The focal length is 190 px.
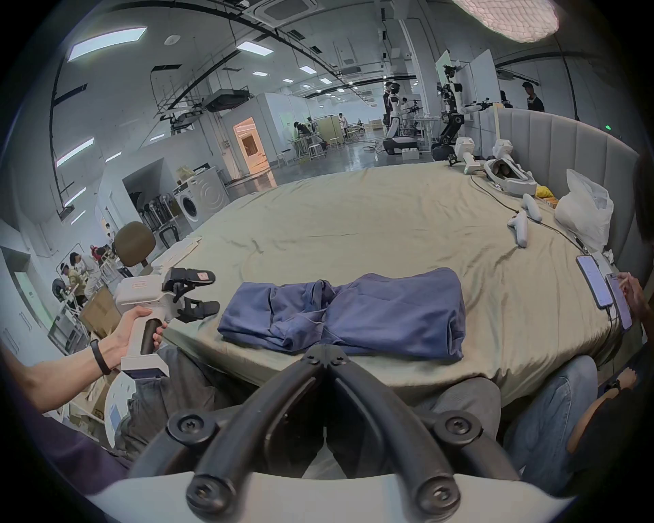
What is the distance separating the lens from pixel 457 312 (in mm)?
212

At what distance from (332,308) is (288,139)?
25.016 ft

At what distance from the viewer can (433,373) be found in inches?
8.01

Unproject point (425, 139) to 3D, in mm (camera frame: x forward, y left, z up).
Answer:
(3503, -2258, 2809)

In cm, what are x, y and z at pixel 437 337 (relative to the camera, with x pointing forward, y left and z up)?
(20.9, -14.1, -9.7)

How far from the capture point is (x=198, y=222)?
2.538 metres

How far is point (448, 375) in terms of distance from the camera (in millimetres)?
194

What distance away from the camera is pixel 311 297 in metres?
0.323

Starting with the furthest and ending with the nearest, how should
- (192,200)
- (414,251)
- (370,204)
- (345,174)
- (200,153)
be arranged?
(200,153), (192,200), (345,174), (370,204), (414,251)

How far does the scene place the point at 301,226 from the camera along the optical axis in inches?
24.90

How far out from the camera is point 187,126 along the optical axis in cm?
504.2

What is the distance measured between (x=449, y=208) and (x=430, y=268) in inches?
11.51

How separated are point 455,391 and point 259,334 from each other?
1.020 ft

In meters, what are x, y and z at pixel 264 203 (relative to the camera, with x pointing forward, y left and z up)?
(1.009, 0.350, 0.323)

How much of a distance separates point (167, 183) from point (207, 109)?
302.3cm

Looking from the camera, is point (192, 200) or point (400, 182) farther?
point (192, 200)

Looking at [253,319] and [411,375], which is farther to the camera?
[253,319]

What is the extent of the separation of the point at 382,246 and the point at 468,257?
0.656 ft

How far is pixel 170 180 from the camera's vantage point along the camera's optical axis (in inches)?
198.94

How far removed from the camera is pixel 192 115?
464.1cm

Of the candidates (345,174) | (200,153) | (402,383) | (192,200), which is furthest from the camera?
(200,153)

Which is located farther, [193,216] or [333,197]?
[193,216]

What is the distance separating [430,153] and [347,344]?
4.082 meters
